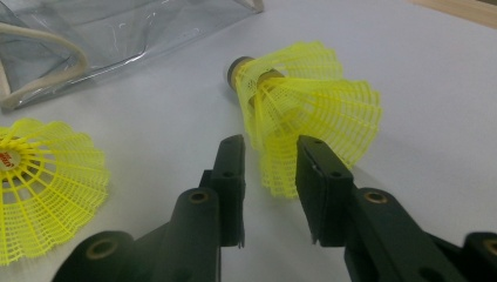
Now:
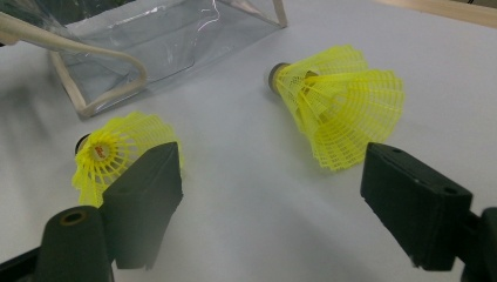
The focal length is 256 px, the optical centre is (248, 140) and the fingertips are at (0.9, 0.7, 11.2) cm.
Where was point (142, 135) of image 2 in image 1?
[57, 143]
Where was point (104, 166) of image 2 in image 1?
[12, 177]
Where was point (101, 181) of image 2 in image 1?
[0, 199]
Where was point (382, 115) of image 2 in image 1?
[355, 131]
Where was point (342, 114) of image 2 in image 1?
[309, 125]
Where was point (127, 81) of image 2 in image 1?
[65, 67]
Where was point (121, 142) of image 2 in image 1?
[34, 148]
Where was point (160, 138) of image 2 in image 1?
[78, 147]
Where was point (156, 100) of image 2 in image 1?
[98, 92]
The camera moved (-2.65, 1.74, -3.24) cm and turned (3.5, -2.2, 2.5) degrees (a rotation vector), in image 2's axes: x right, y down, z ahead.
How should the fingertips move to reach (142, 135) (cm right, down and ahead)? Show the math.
In image 1: (57, 143)
Lens distortion: small
Without the rotation = (57, 143) rotated by (-3.5, 2.2, -2.5) degrees = (72, 166)
Shift in x = 72 - 142 = -70 px
Pixels from centre = 72 - 248 = -176 px
Depth = (focal length * move right - pixels from centre * move ahead) / shift = (256 * (-2.65) - (-176) * (-3.24)) / (-70) = (-678.4 - 570.24) / (-70) = -1248.64 / (-70) = 17.8 cm
Right of the camera = (x - centre x) * depth / focal length = (142 - 248) * 17.8 / 256 = -7.4 cm
Down from the camera = (y - centre y) * depth / focal length = (135 - 140) * 17.8 / 256 = -0.3 cm
Offset = (right, down, depth) - fingertips = (-7.4, -0.3, 17.8) - (0.9, 0.7, 11.2) = (-8.3, -1.0, 6.6) cm
Between the fingers? no
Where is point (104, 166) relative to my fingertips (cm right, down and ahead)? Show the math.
In image 1: (12, 177)
Lens distortion: small
Without the rotation = (12, 177) rotated by (-3.5, 2.2, -2.5) degrees = (29, 201)
Shift in x = 29 - 104 = -75 px
Pixels from centre = 29 - 248 = -219 px
Depth = (focal length * move right - pixels from centre * move ahead) / shift = (256 * (-2.65) - (-219) * (-3.24)) / (-75) = (-678.4 - 709.56) / (-75) = -1387.96 / (-75) = 18.5 cm
Right of the camera = (x - centre x) * depth / focal length = (104 - 248) * 18.5 / 256 = -10.4 cm
Down from the camera = (y - centre y) * depth / focal length = (166 - 140) * 18.5 / 256 = 1.9 cm
Offset = (right, down, depth) - fingertips = (-10.4, 1.9, 18.5) - (0.9, 0.7, 11.2) = (-11.3, 1.2, 7.3) cm
Between the fingers? no
